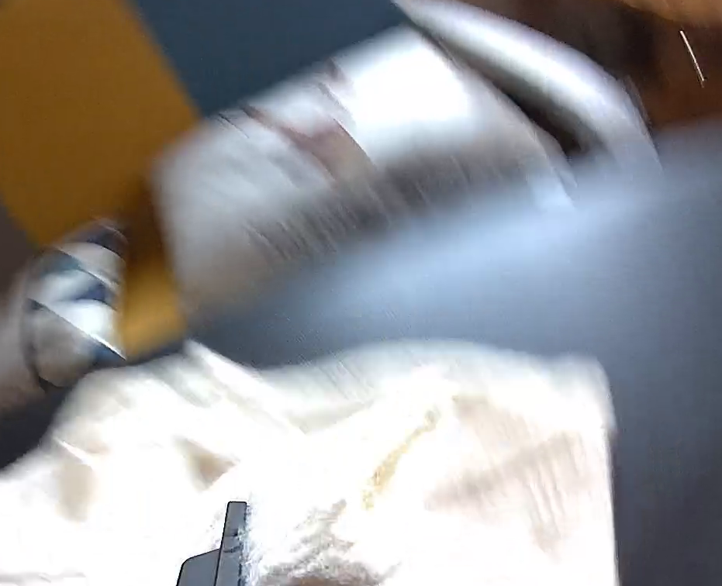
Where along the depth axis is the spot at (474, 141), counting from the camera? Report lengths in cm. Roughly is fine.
Around 57 cm.
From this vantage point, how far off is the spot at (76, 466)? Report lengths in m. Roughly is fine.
Around 0.24 m.
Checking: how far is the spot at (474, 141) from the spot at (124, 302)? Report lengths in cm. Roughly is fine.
Around 54 cm.
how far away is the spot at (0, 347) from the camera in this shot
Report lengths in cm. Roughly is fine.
Around 53 cm.
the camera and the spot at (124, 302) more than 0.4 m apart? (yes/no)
Yes.
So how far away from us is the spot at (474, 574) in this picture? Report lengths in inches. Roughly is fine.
Around 7 in.
